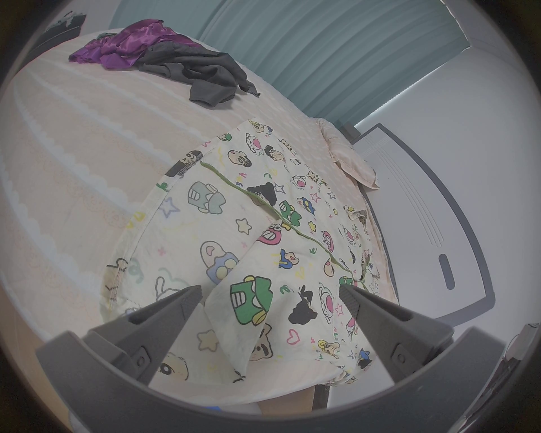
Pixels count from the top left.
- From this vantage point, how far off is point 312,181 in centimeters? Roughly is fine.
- 36 cm
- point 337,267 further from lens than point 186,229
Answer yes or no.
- yes
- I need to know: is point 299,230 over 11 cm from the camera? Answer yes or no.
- yes
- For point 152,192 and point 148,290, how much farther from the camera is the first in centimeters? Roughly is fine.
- 4 cm
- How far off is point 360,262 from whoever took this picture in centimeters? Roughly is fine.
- 34 cm
